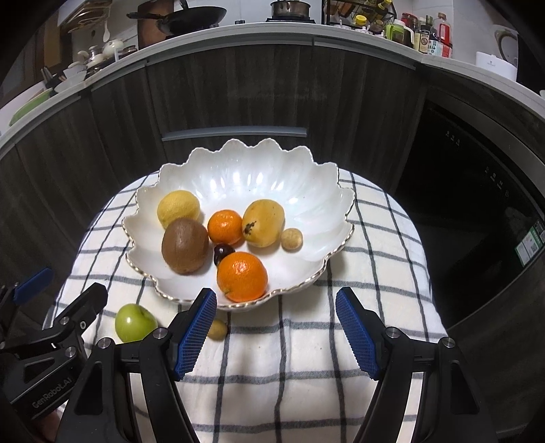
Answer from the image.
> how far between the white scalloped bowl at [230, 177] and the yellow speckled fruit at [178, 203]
Just about 12.0 cm.
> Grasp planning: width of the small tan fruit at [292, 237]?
Roughly 2.6 cm.
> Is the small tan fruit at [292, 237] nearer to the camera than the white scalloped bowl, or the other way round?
Pretty sure it's the small tan fruit.
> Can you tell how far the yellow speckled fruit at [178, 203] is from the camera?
Depth: 24.6 cm.
